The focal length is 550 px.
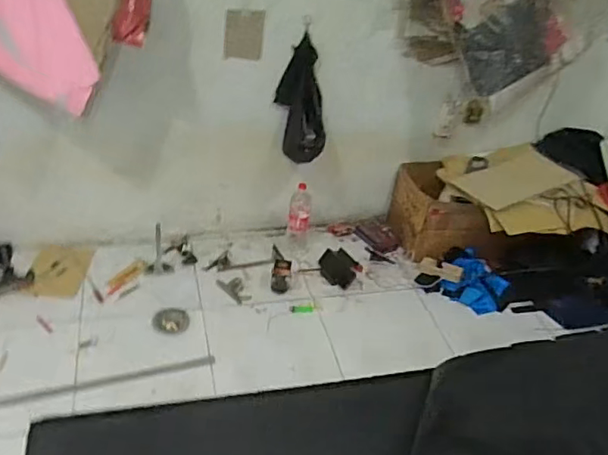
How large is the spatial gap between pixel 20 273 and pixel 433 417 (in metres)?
1.409

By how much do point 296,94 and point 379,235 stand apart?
2.388 feet

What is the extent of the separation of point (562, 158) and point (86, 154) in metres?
1.834

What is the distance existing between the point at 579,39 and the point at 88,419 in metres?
1.815

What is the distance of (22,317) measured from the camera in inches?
67.26

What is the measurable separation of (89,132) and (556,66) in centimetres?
147.3

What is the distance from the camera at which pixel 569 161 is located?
2.265m

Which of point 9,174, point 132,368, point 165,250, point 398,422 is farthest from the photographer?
point 165,250

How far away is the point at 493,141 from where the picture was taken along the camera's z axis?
2.134m

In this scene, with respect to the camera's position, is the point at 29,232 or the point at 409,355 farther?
the point at 29,232

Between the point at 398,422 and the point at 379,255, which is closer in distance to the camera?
the point at 398,422

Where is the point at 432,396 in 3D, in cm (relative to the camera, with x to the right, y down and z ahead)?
(35.0, 46.2, 152.2)

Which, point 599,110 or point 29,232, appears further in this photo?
point 599,110

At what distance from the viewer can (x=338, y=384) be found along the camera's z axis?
5.495 feet

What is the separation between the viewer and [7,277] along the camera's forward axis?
5.984 feet

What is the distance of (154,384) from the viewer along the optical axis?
5.179 feet

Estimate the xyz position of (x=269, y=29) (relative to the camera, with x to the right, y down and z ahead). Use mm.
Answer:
(-107, -618, 1710)

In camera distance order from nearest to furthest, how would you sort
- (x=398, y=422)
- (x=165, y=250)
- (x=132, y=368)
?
(x=398, y=422), (x=132, y=368), (x=165, y=250)

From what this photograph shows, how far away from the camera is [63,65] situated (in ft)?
5.103

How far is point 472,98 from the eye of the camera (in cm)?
204.5

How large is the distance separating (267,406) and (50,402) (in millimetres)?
612

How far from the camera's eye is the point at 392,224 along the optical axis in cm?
222.0

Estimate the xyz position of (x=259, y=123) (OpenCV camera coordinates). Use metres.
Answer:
(-0.157, -0.365, 1.918)
